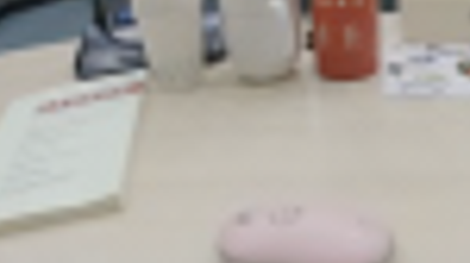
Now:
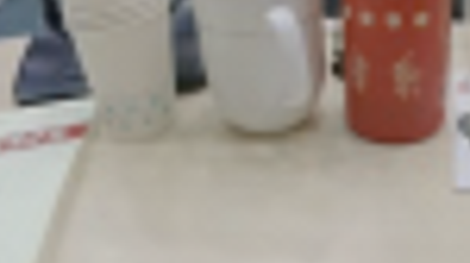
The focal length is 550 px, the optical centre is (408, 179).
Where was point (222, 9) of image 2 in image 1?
[239, 1]
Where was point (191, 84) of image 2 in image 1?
[214, 56]
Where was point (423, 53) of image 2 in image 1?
[361, 22]
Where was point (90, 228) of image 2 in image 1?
[159, 134]
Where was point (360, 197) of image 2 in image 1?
[327, 106]
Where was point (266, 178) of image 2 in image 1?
[269, 102]
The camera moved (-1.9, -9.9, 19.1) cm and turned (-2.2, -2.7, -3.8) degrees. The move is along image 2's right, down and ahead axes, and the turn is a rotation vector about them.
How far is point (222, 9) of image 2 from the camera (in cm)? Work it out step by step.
Same point in image 1: (239, 1)
Lens distortion: too large to triangulate
Estimated depth ≈ 28.1 cm
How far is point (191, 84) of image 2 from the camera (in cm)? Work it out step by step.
Same point in image 1: (214, 56)
Lens distortion: too large to triangulate
Estimated depth ≈ 39.2 cm
